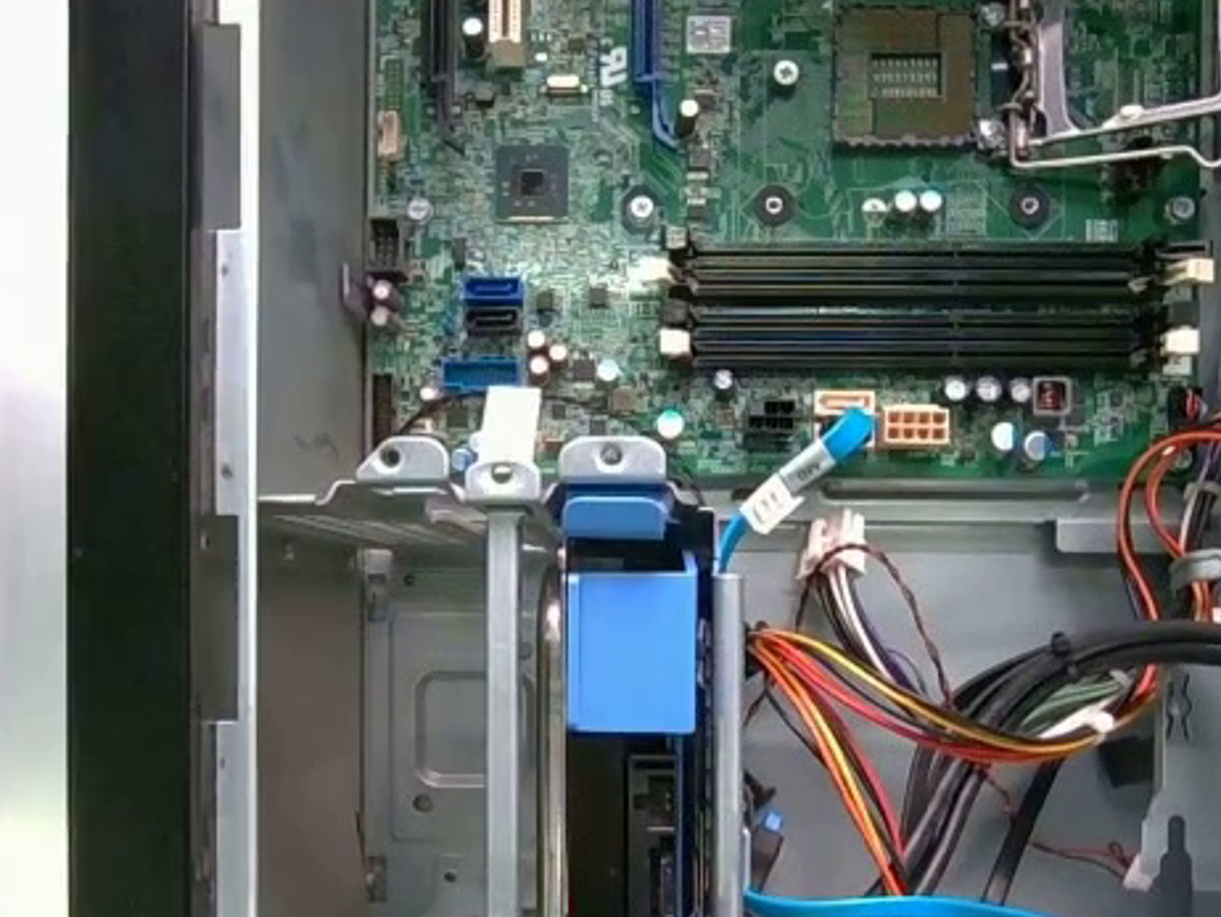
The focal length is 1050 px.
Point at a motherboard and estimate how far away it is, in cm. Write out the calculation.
Position in the image: (720, 204)
Opposite edges: (371, 224), (1201, 224)
Size in pixels = 1201 − 371 = 830 px
Real size ≈ 24.2 cm
Distance from the camera = focal length × real size / size in pixels = 1050 × 24.2 / 830 = 30.6 cm
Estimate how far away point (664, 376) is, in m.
0.31
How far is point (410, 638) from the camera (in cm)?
32.6
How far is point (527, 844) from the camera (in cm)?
17.8
